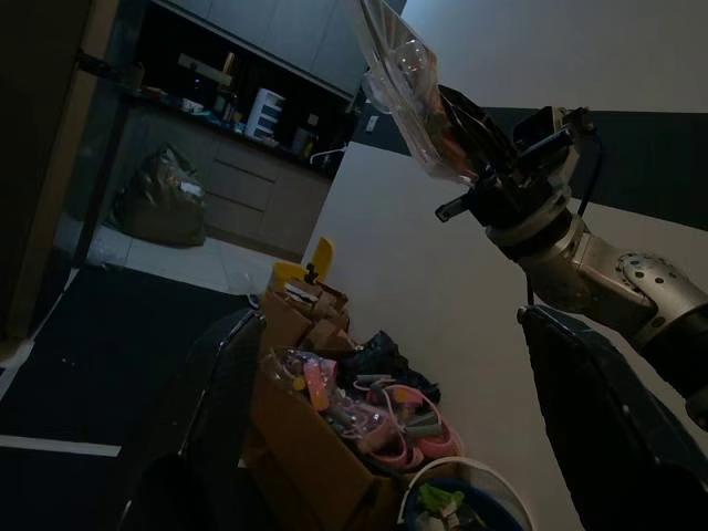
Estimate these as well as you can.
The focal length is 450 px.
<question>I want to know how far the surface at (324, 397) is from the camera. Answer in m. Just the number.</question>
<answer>0.986</answer>
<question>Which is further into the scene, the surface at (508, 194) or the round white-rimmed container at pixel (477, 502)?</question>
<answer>round white-rimmed container at pixel (477, 502)</answer>
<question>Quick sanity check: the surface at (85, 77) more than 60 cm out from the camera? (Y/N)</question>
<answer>Y</answer>
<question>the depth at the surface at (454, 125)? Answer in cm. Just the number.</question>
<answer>30.7</answer>
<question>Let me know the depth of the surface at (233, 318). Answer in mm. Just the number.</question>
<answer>97</answer>
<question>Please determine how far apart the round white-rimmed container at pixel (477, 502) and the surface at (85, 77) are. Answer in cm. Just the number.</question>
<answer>136.6</answer>
